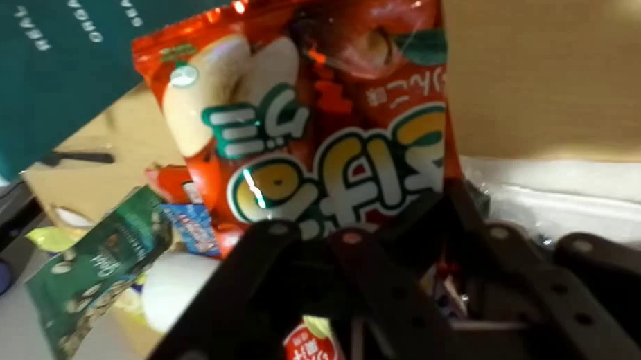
the shiny red wrapper @ 330,89 depth (from camera): 13.9 cm
range to the point at 603,23: 34.8 cm
depth to the point at 65,309: 57.6 cm
farther from viewpoint the point at 341,69 vs the point at 229,314: the point at 341,69
farther from lens, the point at 549,171 or the point at 103,196: the point at 103,196
the point at 574,164 observed depth: 42.1 cm
